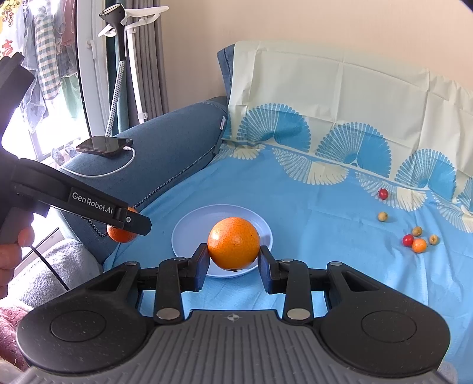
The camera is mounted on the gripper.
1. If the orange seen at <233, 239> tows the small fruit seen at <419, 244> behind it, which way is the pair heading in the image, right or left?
left
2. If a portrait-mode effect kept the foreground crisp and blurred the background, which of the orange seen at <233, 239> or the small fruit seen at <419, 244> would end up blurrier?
the small fruit
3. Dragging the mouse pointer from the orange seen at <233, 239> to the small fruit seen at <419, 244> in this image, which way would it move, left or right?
right
